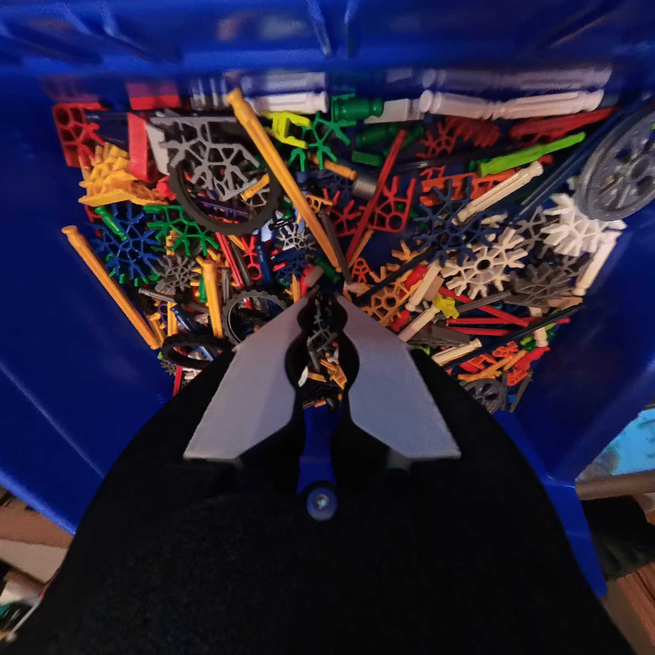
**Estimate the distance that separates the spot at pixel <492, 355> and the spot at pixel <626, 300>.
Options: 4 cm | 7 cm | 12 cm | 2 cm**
7 cm

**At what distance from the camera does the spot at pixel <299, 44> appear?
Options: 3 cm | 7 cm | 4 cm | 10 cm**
7 cm

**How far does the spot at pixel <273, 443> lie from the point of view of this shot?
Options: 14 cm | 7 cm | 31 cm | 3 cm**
7 cm

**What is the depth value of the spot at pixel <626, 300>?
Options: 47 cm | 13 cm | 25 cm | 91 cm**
13 cm

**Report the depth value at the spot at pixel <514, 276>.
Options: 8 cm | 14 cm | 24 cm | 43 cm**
14 cm

